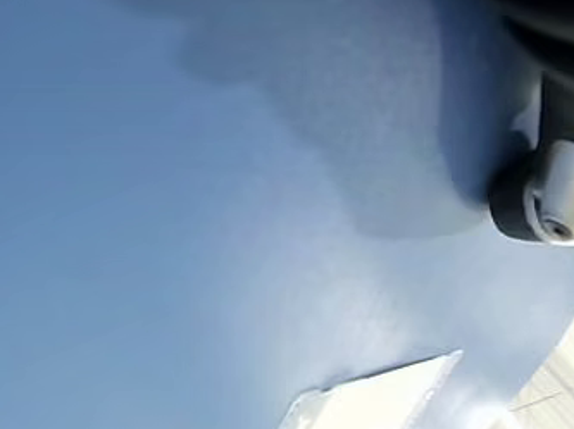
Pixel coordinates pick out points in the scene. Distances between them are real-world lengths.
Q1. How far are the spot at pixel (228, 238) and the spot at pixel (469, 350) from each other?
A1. 0.094 m

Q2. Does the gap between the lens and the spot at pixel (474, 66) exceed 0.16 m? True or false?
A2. false

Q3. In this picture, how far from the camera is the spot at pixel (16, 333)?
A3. 0.074 m

